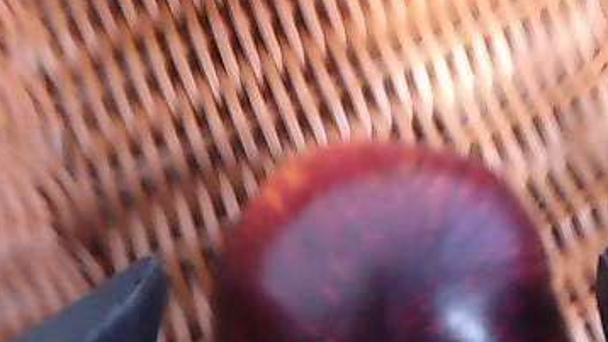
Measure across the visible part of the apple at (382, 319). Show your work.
Real size ≈ 5.5 cm
Edges: (216, 319), (561, 319)
Size in the image = 561 − 216 = 345 px
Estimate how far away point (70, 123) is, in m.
0.176
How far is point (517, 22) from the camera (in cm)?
18.7
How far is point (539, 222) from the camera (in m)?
0.176
